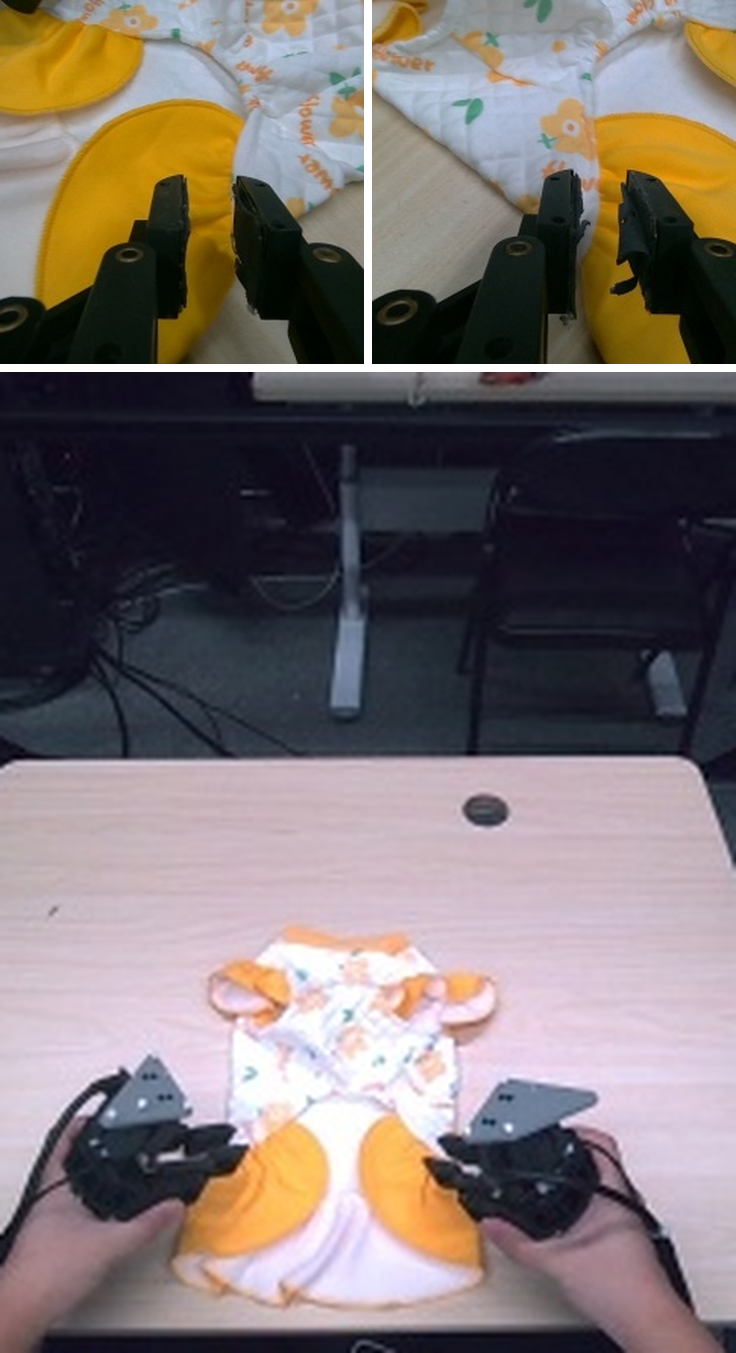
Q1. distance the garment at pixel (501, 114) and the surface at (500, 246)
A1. approx. 8.4 centimeters

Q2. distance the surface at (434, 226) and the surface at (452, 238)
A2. approx. 0.9 centimeters

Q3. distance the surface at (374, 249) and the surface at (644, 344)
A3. approx. 9.9 centimeters

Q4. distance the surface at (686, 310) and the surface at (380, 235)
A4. approx. 10.9 centimeters

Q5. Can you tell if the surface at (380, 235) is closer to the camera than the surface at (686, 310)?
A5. no

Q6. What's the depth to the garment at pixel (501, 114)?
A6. approx. 14.2 centimeters

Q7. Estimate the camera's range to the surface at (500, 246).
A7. approx. 7.1 centimeters

